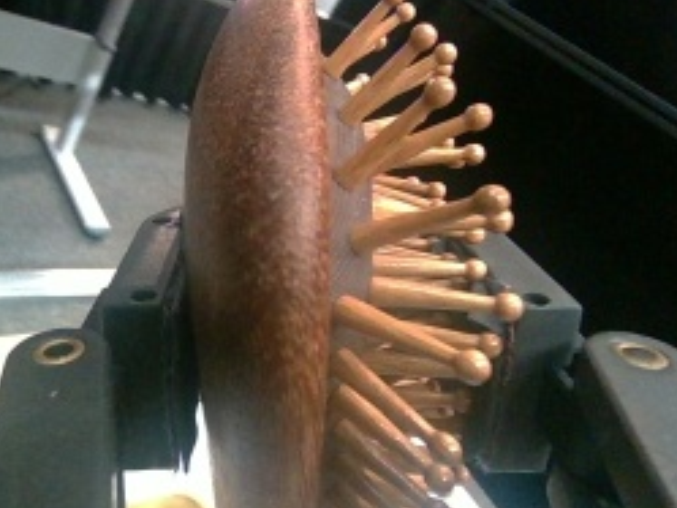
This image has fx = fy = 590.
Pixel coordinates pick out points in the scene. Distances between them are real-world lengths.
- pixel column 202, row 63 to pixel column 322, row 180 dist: 2.405 m
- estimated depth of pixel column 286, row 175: 0.072 m
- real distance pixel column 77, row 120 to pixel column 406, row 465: 1.746 m
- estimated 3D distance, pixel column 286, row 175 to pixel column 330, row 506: 0.047 m
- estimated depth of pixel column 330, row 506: 0.084 m
